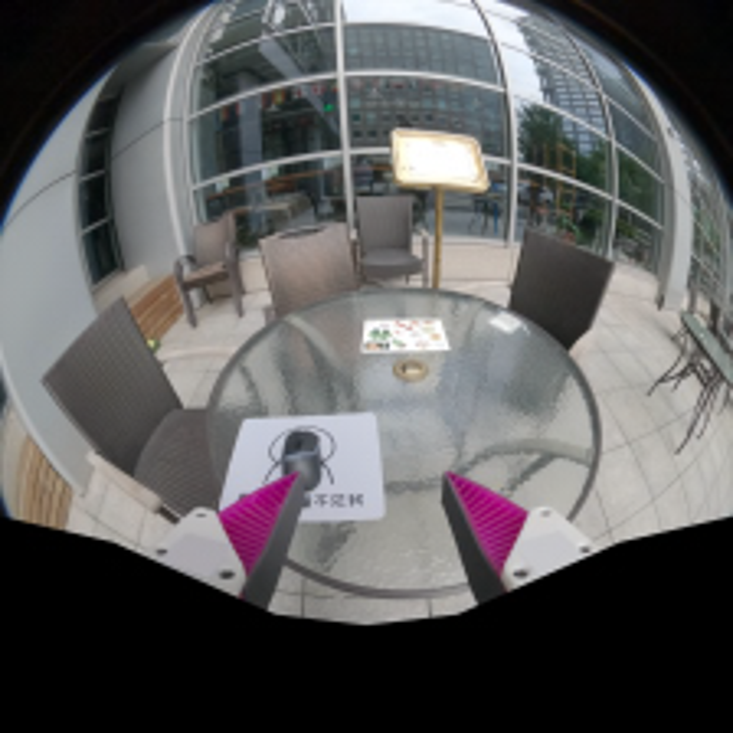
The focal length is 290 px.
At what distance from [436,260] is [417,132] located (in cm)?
67.0

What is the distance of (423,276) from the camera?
2439mm

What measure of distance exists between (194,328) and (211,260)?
0.793 m

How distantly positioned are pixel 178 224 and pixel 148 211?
55.0 cm

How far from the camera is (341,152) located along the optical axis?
2218 millimetres

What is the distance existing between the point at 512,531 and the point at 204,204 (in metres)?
3.750

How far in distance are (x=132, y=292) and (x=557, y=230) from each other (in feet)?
17.388

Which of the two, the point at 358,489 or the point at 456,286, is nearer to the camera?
the point at 358,489

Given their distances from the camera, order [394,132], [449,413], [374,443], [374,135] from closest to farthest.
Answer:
[374,443]
[449,413]
[394,132]
[374,135]

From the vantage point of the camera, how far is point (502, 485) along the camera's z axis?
0.390 m

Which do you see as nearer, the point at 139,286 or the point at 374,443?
the point at 374,443

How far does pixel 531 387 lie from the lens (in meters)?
0.559

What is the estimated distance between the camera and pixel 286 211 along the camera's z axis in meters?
2.890

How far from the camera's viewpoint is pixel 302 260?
1.451m

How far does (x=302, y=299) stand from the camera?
1504 millimetres

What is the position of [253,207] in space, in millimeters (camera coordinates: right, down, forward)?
(-1369, -1903, 2876)

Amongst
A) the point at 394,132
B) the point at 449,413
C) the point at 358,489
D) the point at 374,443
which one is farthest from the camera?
the point at 394,132

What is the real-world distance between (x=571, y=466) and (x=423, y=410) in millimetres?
311

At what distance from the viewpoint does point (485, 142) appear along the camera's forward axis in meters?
2.116

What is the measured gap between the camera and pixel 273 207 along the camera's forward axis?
2.884 m

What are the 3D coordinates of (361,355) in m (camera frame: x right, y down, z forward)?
(-0.013, -0.025, 0.687)

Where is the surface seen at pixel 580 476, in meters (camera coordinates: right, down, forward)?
(0.381, 0.197, 0.371)

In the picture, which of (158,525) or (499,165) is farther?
(499,165)
